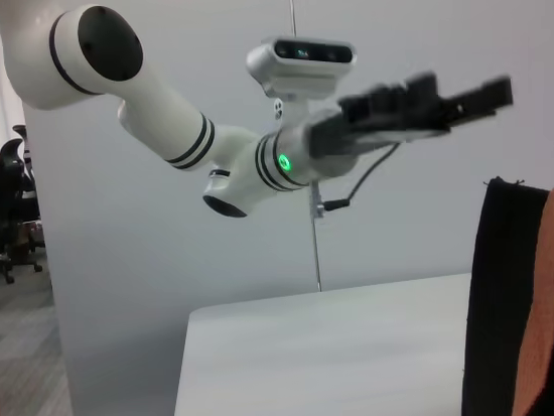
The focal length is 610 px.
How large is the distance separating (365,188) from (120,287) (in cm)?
40.0

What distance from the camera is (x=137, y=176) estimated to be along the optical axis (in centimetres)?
90.1

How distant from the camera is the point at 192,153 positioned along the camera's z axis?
575mm

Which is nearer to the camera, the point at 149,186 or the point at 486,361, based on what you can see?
the point at 486,361

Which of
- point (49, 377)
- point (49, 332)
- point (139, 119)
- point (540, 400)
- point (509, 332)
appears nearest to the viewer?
point (540, 400)

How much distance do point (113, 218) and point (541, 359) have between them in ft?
2.453

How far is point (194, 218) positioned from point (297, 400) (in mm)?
421

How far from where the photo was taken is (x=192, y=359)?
68.4cm

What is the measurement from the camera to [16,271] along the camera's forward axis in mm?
4394

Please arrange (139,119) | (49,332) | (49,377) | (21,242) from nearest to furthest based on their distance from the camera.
(139,119)
(49,377)
(49,332)
(21,242)

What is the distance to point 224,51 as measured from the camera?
0.873m

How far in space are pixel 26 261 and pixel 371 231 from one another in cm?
388.8

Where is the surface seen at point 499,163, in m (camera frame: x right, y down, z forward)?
(0.341, -0.068, 0.939)

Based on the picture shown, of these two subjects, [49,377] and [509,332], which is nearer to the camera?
[509,332]

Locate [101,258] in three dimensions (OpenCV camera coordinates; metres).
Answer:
(-0.262, 0.075, 0.918)

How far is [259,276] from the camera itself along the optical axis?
939 mm

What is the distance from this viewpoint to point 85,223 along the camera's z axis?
90.8 centimetres

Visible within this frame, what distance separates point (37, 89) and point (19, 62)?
0.078 feet

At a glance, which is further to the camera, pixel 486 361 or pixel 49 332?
pixel 49 332

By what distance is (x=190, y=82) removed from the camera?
87.7 cm

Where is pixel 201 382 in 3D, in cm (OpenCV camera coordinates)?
(-7.5, 17.5, 61.7)

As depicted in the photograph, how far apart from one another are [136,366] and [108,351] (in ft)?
0.160

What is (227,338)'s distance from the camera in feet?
2.424
